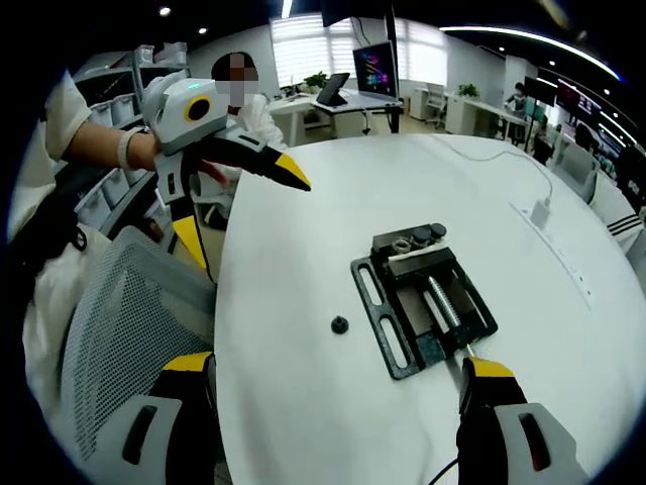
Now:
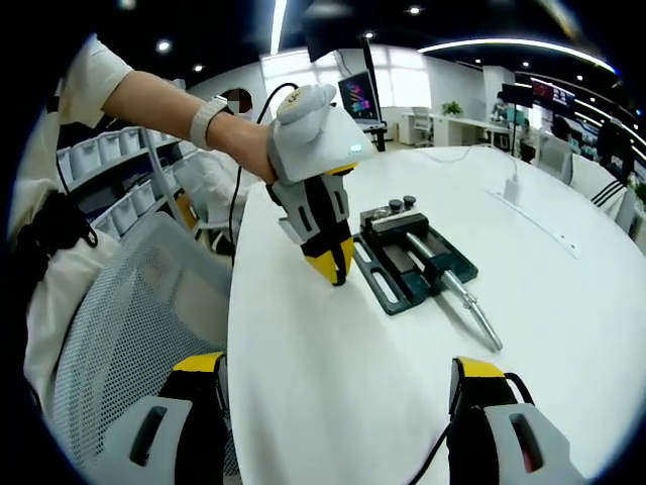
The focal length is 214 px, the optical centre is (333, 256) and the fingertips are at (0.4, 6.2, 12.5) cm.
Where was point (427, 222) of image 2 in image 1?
[453, 260]
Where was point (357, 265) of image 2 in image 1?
[365, 308]
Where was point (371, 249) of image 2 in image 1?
[382, 285]
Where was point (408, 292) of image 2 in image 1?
[420, 359]
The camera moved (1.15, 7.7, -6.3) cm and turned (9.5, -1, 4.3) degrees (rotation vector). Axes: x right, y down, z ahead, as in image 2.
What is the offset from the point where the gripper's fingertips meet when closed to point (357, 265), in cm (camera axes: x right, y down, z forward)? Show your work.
Match in image 1: (365, 308)
Lens distortion: small
Corrected for the turn = (365, 308) rotated by (-9.5, 1, -4.3) degrees = (376, 345)
Disparity in y = 345 - 265 = 80 px
Pixels from centre = 345 - 256 = 89 px
Depth = (focal length · move down - pixels from centre · move ahead) / disparity = (214 · 7.7 - 89 · (-6.3)) / 80 = (1647.8 - (-560.7)) / 80 = 2208.5 / 80 = 27.6 cm
Right of the camera = (x - centre x) · depth / focal length = (357 - 333) · 27.6 / 214 = 3.1 cm
Down from the camera = (y - centre y) · depth / focal length = (265 - 256) · 27.6 / 214 = 1.2 cm
Offset = (right, down, depth) - fingertips = (3.1, 1.2, 27.6) - (0.4, 6.2, 12.5) = (2.7, -5.0, 15.1) cm
Between the fingers? no
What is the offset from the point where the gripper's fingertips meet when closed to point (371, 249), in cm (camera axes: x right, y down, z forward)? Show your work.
Match in image 1: (382, 285)
Lens distortion: small
Corrected for the turn = (382, 285) rotated by (-9.5, 1, -4.3) degrees = (391, 318)
Disparity in y = 318 - 249 = 69 px
Pixels from centre = 318 - 256 = 62 px
Depth = (focal length · move down - pixels from centre · move ahead) / disparity = (214 · 7.7 - 62 · (-6.3)) / 69 = (1647.8 - (-390.6)) / 69 = 2038.4 / 69 = 29.5 cm
Right of the camera ≈ 5.4 cm
Down from the camera ≈ -1.1 cm
Offset = (right, down, depth) - fingertips = (5.4, -1.1, 29.5) - (0.4, 6.2, 12.5) = (5.0, -7.3, 17.0) cm
Between the fingers? no
